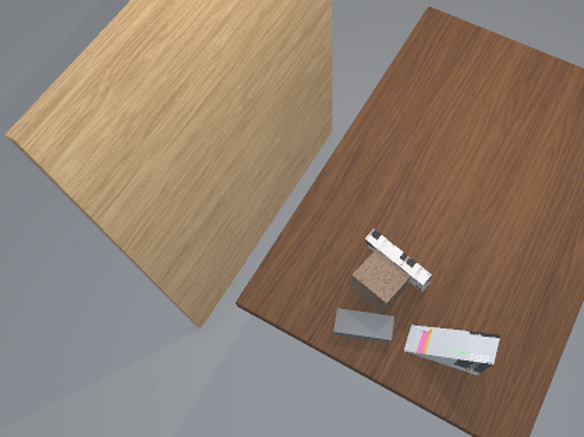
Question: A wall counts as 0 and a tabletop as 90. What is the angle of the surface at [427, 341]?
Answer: approx. 52°

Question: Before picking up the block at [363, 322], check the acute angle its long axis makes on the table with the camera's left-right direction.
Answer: approx. 11°

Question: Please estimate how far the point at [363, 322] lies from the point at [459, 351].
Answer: approx. 179 millimeters

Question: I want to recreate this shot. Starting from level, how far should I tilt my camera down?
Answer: approx. 63°

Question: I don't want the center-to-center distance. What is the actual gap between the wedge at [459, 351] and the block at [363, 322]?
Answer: approx. 28 millimeters

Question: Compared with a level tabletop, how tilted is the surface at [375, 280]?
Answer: approx. 1°

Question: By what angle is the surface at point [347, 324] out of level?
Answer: approx. 1°

